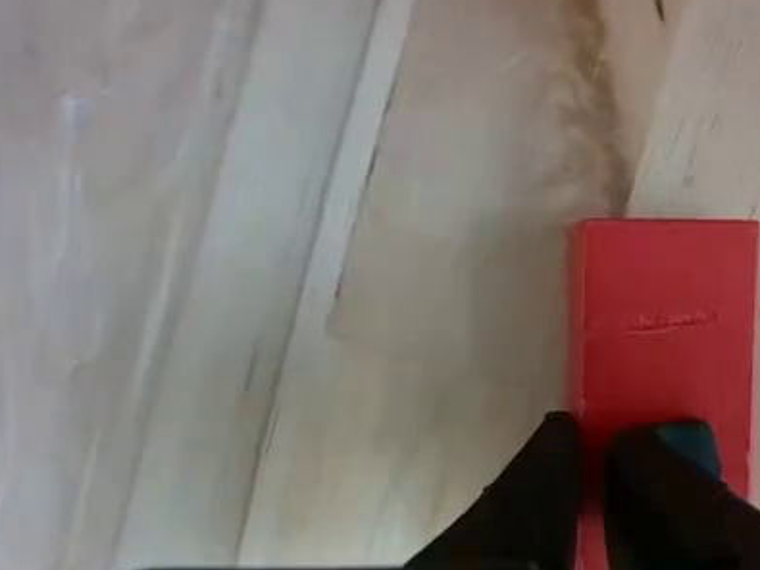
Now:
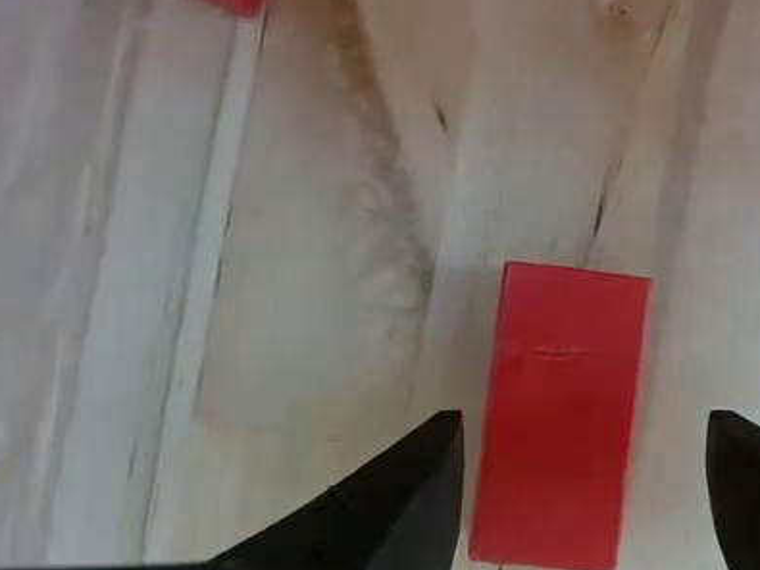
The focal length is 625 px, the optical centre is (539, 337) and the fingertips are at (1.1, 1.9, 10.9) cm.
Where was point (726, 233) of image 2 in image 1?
out of view
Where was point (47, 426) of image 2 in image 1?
[153, 322]
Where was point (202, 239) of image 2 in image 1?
[354, 123]
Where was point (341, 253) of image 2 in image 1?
[524, 155]
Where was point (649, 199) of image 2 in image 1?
out of view
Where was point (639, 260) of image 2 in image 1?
out of view
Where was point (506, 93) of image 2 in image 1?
out of view
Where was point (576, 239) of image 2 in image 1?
out of view
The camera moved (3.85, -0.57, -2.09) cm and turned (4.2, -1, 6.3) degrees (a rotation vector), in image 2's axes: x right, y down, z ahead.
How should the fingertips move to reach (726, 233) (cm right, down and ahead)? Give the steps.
Match in image 1: out of view, so can't triangulate
Depth ≈ 14.0 cm
Right of the camera = (x − centre x) × depth ÷ focal length = (726 − 539) × 14.0 ÷ 625 = 4.2 cm
Down from the camera = (y − centre y) × depth ÷ focal length = (233 − 337) × 14.0 ÷ 625 = -2.3 cm
From the fingertips = (right, down, depth) − fingertips = (4.2, -2.3, 14.0) − (1.1, 1.9, 10.9) = (3.1, -4.2, 3.1) cm
Is that point where the fingertips would close? no
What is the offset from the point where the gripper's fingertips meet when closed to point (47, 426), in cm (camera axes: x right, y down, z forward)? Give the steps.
Match in image 1: (153, 322)
Lens distortion: small
Without the rotation = (153, 322) rotated by (-4.2, 1, -6.3) degrees = (170, 409)
Disparity in x = 170 − 47 = 123 px
Pixels from centre = 170 − 539 = -369 px
Depth = (focal length × move right − pixels from centre × move ahead) ÷ disparity = (625 × 3.85 − (-369) × (-2.09)) ÷ 123 = (2406.25 − 771.21) ÷ 123 = 1635.04 ÷ 123 = 13.3 cm
Right of the camera = (x − centre x) × depth ÷ focal length = (47 − 539) × 13.3 ÷ 625 = -10.5 cm
Down from the camera = (y − centre y) × depth ÷ focal length = (426 − 337) × 13.3 ÷ 625 = 1.9 cm
From the fingertips = (right, down, depth) − fingertips = (-10.5, 1.9, 13.3) − (1.1, 1.9, 10.9) = (-11.6, 0.0, 2.4) cm
Is that point where the fingertips would close? no
